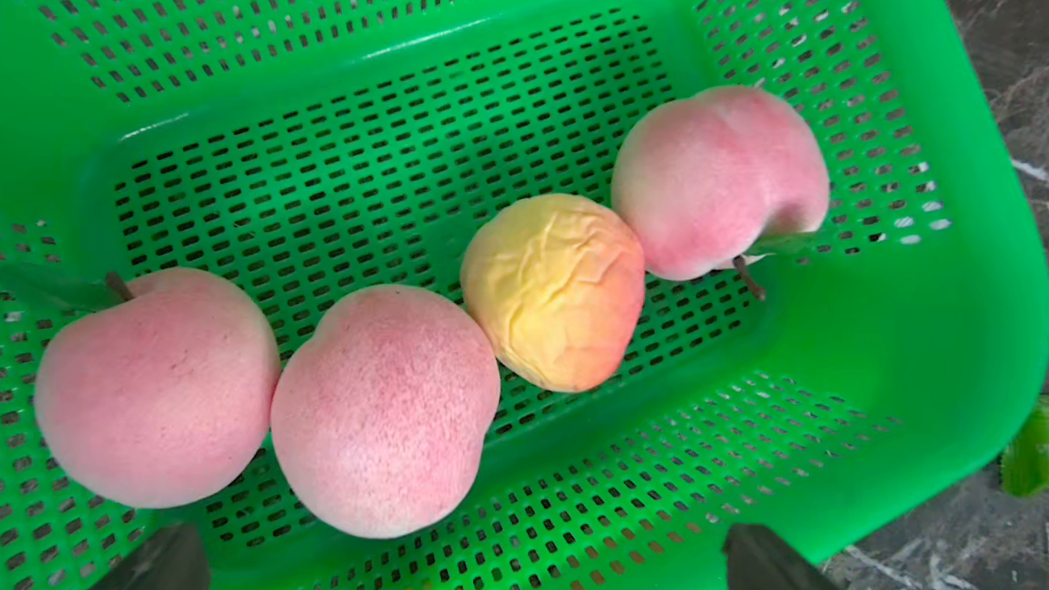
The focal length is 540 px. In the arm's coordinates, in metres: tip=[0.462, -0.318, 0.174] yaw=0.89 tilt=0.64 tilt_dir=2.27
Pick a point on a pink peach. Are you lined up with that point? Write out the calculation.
Pink peach: pixel (385, 411)
Going straight down, the gripper lands at: (427, 452)
Error right in the picture ≈ -0.014 m
Error up in the picture ≈ 0.012 m
Picture right, in the arm's axes = (cos(yaw), sin(yaw)) = (cos(0.89), sin(0.89)) = (0.629, 0.777)
Picture up, in the arm's axes = (-sin(yaw), cos(yaw)) = (-0.777, 0.629)
Move = error right × picture right + error up × picture up = -0.014 × (0.629, 0.777) + 0.012 × (-0.777, 0.629) = (-0.018, -0.003) m
Target = tip + move = (0.462, -0.318) + (-0.018, -0.003) = (0.444, -0.321) m
Distance to move = √((-0.018)² + (-0.003)²) = 0.018 m
Lined up (within 0.02 m)? 0.018 < 0.02, so yes
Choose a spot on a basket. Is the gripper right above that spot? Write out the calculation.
Basket: pixel (949, 306)
Going straight down, the gripper lands at: (427, 452)
Error right in the picture ≈ 0.200 m
Error up in the picture ≈ 0.044 m
Picture right, in the arm's axes = (cos(yaw), sin(yaw)) = (cos(0.89), sin(0.89)) = (0.629, 0.777)
Picture up, in the arm's axes = (-sin(yaw), cos(yaw)) = (-0.777, 0.629)
Move = error right × picture right + error up × picture up = 0.200 × (0.629, 0.777) + 0.044 × (-0.777, 0.629) = (0.092, 0.183) m
Target = tip + move = (0.462, -0.318) + (0.092, 0.183) = (0.554, -0.135) m
Distance to move = √(0.092² + 0.183²) = 0.205 m
Lined up (within 0.02 m)? 0.205 ≥ 0.02, so no
